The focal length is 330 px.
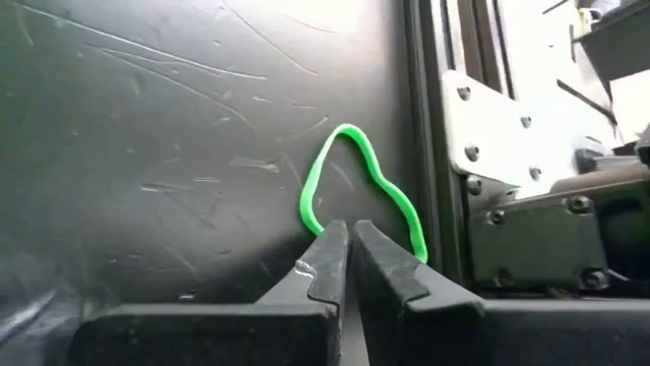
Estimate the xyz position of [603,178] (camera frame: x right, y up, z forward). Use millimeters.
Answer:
(88, 1, 102)

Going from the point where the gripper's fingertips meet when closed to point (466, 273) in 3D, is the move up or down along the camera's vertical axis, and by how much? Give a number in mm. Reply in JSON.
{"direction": "down", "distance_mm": 20}

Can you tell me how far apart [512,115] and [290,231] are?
14.3 centimetres

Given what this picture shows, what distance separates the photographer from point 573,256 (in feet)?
0.33

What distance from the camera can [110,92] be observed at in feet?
0.32

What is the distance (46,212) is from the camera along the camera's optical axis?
3.24 inches

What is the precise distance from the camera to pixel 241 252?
0.346 feet

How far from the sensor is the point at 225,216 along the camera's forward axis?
10.6 cm

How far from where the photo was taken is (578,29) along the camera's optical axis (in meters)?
2.93

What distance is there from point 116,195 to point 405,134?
12.1 centimetres

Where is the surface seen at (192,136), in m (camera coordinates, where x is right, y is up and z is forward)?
(-0.042, 0.014, 0.106)

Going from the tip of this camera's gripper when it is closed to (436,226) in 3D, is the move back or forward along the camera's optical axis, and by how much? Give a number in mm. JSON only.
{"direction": "forward", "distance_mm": 39}

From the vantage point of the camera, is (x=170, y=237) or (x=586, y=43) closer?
(x=170, y=237)

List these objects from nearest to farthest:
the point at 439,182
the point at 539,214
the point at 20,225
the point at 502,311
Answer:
1. the point at 502,311
2. the point at 20,225
3. the point at 539,214
4. the point at 439,182

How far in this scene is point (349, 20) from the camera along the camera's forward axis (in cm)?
15.7

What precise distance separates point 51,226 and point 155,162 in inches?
1.18

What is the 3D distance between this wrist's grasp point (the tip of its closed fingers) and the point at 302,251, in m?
0.02

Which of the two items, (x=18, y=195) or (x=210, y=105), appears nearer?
(x=18, y=195)

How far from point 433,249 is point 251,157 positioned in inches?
3.49

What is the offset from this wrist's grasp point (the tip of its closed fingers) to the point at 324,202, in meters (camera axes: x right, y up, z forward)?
(-0.010, 0.010, 0.017)

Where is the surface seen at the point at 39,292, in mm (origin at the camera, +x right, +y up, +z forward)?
(-68, -27, 78)

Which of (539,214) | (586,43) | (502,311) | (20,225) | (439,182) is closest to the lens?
(502,311)

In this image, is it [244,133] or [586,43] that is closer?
[244,133]

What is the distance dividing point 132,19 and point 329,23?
81 mm

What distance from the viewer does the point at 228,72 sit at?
0.12m

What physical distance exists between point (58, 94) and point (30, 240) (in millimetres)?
40

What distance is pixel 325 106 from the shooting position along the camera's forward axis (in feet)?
0.45
